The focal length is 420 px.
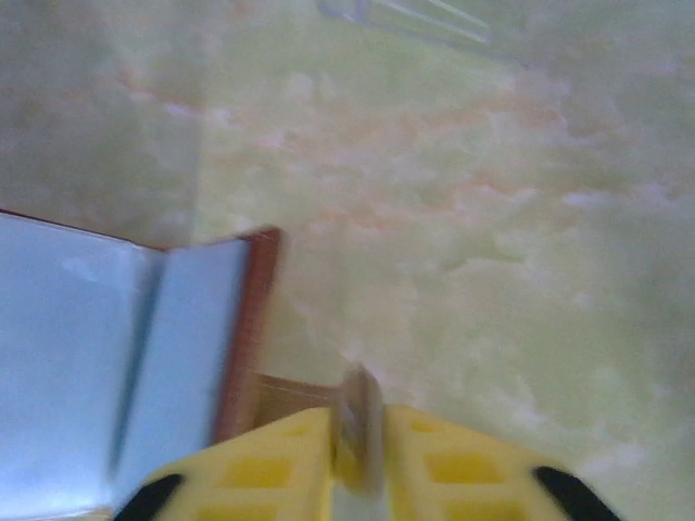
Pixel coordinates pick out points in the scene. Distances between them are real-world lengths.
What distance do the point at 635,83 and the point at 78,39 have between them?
0.259 metres

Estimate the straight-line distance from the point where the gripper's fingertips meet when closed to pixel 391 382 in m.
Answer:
0.060

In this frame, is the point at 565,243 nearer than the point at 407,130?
Yes

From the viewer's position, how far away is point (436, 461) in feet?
0.229

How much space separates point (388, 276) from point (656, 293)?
0.302ft

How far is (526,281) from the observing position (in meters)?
0.151

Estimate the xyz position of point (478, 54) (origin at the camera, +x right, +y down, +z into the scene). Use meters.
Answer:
(0.053, -0.086, 0.174)

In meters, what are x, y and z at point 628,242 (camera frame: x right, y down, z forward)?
(0.098, -0.007, 0.148)

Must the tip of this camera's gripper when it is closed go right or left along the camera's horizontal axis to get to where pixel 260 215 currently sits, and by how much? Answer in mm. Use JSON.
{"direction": "left", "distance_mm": 39}

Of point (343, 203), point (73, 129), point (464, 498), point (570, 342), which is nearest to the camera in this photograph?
point (464, 498)

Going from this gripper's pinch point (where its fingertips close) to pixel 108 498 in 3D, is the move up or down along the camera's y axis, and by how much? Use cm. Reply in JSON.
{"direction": "down", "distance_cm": 4.5}

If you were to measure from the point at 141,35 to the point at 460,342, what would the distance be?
20.9 centimetres

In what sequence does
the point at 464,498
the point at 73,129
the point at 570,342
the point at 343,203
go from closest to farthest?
the point at 464,498 < the point at 570,342 < the point at 343,203 < the point at 73,129

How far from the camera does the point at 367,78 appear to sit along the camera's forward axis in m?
0.181

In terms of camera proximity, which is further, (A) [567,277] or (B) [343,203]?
(B) [343,203]

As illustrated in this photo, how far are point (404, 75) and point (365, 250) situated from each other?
0.077 metres

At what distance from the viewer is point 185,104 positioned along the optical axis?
194 mm

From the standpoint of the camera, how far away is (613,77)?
0.532 ft

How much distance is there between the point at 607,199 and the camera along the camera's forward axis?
0.153 meters

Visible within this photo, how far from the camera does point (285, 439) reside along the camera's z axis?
0.247 feet

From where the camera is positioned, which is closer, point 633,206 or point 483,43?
point 633,206

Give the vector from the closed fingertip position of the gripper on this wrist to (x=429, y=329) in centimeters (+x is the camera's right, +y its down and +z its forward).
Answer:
(2.7, -1.2, 6.1)

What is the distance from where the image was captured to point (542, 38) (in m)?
0.171

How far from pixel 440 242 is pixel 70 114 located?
0.619 feet

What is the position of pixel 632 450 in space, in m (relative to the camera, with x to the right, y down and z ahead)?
(0.090, 0.061, 0.134)

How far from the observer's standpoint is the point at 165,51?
8.00 inches

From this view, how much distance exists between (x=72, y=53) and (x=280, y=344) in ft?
0.614
